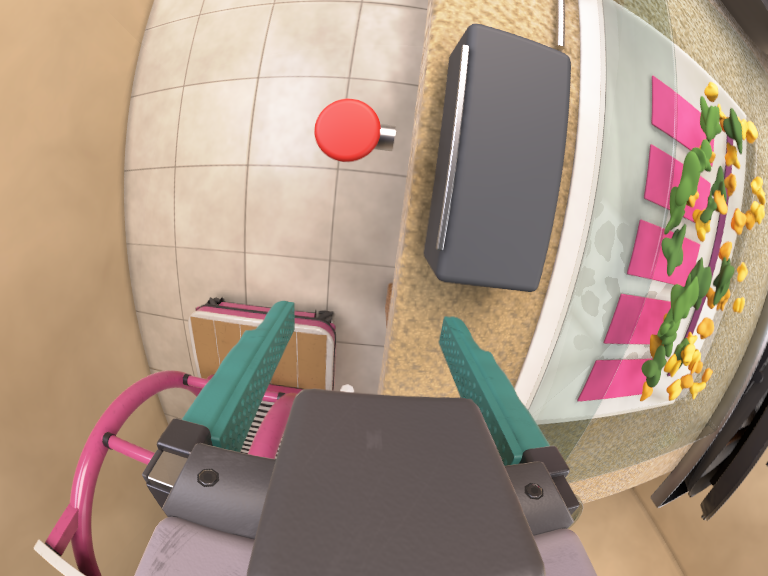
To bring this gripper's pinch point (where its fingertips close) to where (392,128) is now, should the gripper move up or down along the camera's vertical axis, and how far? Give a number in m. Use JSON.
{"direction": "up", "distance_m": 0.109}

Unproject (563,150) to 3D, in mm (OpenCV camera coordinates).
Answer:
(106, -82, 150)

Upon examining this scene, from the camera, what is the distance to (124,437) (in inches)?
35.49

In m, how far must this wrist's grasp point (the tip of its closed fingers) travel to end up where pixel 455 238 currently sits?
0.067

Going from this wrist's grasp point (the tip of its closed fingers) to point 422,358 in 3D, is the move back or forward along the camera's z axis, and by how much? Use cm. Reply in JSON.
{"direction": "forward", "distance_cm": 9.5}

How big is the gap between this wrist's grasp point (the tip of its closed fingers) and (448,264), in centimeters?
5.6

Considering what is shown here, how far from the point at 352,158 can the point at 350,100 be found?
33 mm

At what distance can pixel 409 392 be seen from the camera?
0.275 meters

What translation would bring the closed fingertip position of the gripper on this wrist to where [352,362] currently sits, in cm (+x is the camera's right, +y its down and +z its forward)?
(-11.0, 26.1, 96.8)

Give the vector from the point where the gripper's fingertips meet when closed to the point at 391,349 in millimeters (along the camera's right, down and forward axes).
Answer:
(15, 33, 94)

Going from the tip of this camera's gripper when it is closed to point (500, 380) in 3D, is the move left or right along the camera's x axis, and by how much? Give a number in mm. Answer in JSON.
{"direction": "right", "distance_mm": 53}

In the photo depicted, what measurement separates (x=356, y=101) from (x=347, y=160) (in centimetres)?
3.3

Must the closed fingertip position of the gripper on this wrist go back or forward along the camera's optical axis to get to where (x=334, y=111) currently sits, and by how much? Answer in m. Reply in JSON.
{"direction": "back", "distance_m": 0.024}

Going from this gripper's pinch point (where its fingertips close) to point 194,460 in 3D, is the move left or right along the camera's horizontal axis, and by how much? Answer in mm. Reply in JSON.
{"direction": "left", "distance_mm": 31}

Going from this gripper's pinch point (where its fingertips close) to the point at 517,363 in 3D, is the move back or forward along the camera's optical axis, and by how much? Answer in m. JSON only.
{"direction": "forward", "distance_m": 0.101}

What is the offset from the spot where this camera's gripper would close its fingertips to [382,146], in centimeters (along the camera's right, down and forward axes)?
(0.8, -10.0, -0.4)

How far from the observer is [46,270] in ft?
1.770

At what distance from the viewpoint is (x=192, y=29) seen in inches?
26.89

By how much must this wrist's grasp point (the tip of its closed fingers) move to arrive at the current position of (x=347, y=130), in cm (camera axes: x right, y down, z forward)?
(-1.1, -10.2, -2.0)

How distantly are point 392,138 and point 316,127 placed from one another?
0.139ft
